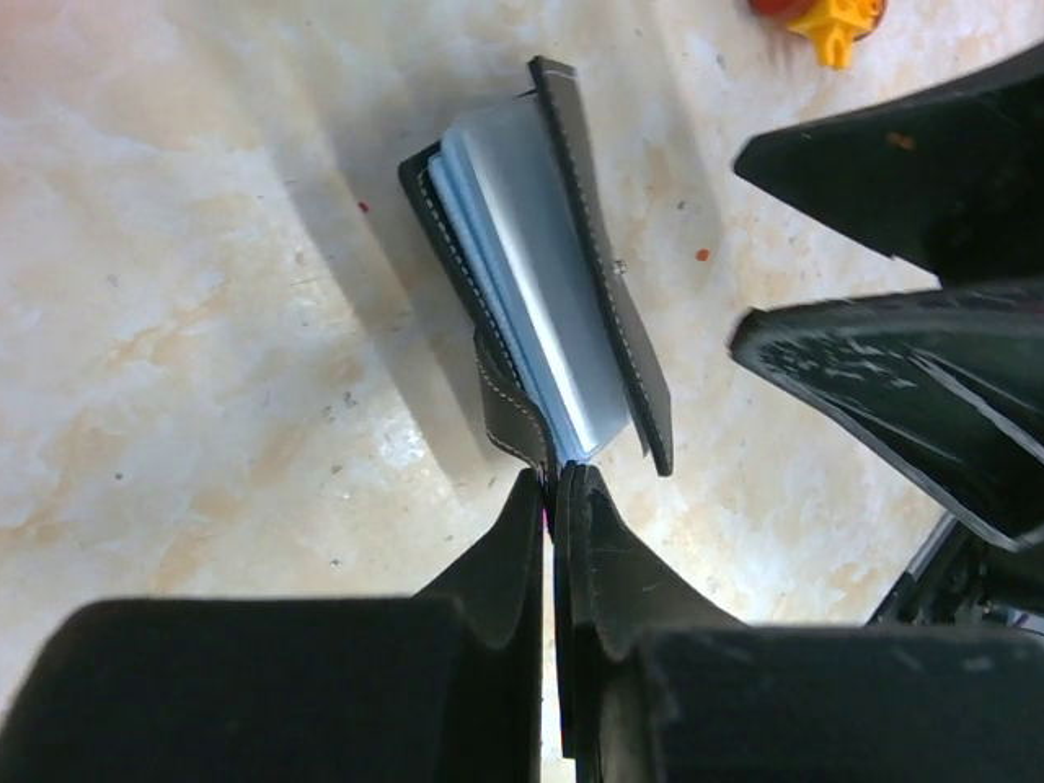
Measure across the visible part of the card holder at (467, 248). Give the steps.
Actual size ~ 4.3 cm
Opposite edges: (463, 307), (616, 262)
Size in the image = sqrt((616 - 463)**2 + (307 - 262)**2) = 159 px
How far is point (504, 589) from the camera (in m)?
0.085
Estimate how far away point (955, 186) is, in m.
0.201
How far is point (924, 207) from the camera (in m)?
0.207
